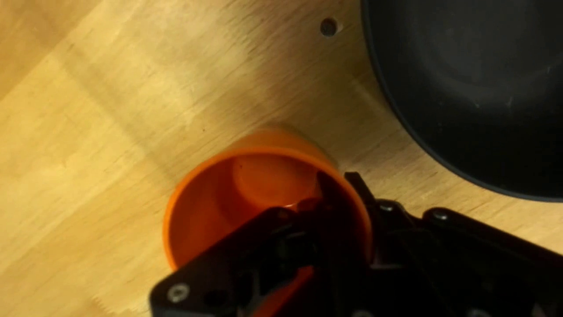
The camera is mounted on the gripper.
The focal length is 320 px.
**How much distance separates the camera from the empty black bowl seen at (474, 66), in m?**
around 0.173m

**Need the closer of pixel (525, 189) and pixel (345, 70) to the camera.**
pixel (525, 189)

**Please estimate how far the orange-red cup seen at (272, 180) lies from the empty black bowl seen at (474, 66). (Unit: m)**
around 0.130m

**Is the separation between the orange-red cup seen at (272, 180) and the camera under 0.3m?**
yes

